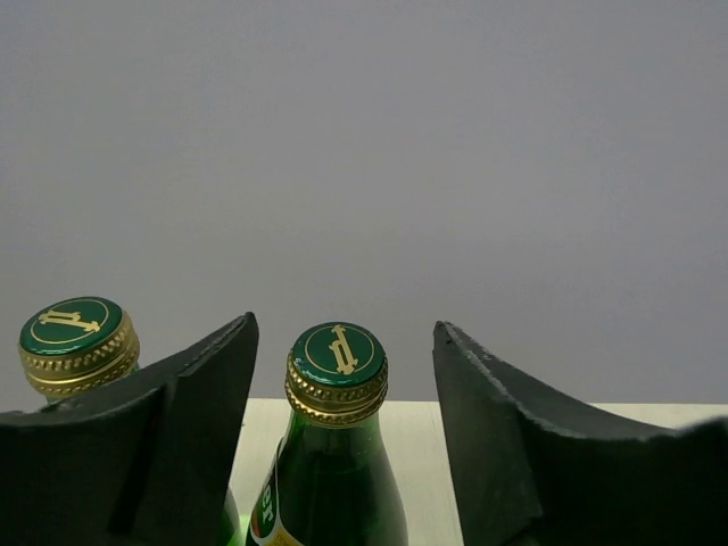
Check whether point (105,370) lies at a greater depth than point (65,46).
No
I'd like to know which is nearer the camera: point (263,102) or point (230,249).
Point (263,102)
Estimate how far from the lens point (524,220) is.
31.6 cm
Out of point (76,337) and point (420,91), which one is the farther away?
Point (420,91)
